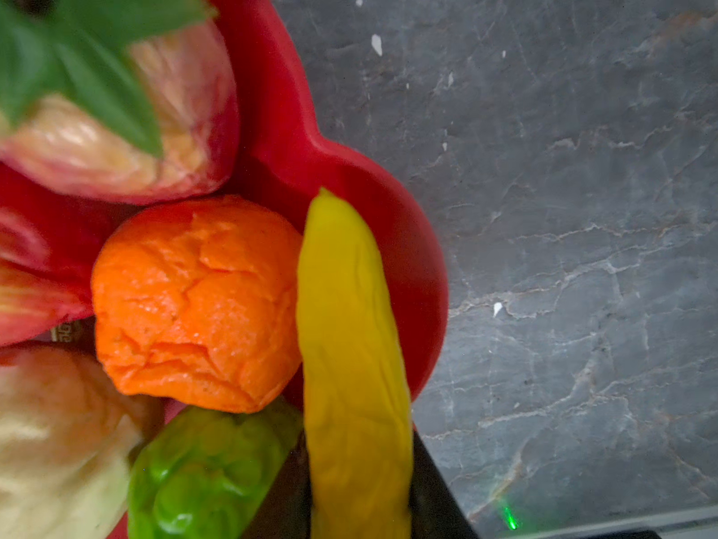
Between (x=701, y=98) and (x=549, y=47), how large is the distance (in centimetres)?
8.4

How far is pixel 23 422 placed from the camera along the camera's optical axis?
81mm

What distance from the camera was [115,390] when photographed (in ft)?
0.339

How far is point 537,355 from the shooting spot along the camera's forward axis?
0.169 meters

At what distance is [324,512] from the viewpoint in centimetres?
6.8

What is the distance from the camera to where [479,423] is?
0.575 ft

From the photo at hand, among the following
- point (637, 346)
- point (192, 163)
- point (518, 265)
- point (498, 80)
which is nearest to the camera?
point (192, 163)

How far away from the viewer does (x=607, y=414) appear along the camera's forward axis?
0.186 metres

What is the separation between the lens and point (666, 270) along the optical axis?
165 millimetres

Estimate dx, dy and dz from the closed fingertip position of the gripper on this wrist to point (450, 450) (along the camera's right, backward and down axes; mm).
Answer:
(54, -83, 50)

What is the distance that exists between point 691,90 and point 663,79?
0.017m

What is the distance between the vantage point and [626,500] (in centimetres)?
20.9

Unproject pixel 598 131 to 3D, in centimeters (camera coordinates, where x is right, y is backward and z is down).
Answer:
(11.3, -14.1, -6.1)

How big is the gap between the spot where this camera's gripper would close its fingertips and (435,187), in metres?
0.102

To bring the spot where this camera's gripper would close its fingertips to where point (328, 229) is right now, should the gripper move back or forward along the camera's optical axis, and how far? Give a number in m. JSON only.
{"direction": "back", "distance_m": 0.018}

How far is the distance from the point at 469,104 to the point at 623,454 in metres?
0.232

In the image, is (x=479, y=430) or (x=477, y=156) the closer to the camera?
(x=477, y=156)

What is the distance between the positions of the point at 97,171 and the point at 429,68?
120 mm

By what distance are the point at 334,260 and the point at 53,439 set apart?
9.3 cm

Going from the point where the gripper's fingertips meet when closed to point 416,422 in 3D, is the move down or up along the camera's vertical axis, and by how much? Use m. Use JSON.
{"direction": "down", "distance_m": 0.030}

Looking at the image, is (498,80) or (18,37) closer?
(18,37)

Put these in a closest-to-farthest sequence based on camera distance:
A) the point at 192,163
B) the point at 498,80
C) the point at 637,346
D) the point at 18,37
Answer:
the point at 18,37
the point at 192,163
the point at 498,80
the point at 637,346

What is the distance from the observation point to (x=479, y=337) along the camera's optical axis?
0.527 feet

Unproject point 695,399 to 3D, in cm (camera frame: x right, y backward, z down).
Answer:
(21.7, -19.3, 7.8)

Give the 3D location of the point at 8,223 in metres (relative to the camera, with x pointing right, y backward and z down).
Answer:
(-0.080, -0.069, -0.010)

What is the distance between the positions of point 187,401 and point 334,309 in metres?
0.053

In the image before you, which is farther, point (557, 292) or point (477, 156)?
point (557, 292)
